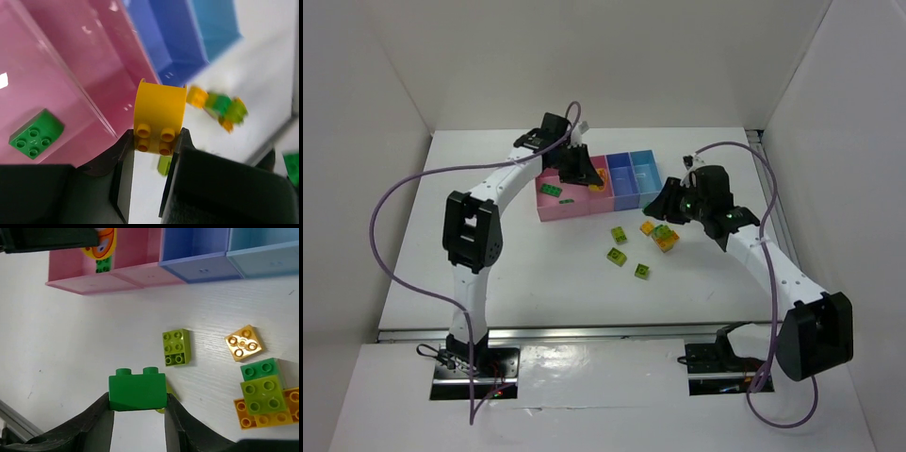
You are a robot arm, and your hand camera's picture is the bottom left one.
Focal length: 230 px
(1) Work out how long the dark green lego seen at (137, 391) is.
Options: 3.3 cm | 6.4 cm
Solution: 3.3 cm
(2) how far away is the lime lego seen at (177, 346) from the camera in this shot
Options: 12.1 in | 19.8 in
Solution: 12.1 in
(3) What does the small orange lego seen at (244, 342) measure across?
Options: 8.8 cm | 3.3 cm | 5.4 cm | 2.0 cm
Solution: 3.3 cm
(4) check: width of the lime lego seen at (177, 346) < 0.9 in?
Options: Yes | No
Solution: No
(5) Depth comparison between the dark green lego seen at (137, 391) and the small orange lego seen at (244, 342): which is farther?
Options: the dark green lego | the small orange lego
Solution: the small orange lego
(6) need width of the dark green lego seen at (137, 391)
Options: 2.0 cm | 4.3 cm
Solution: 2.0 cm
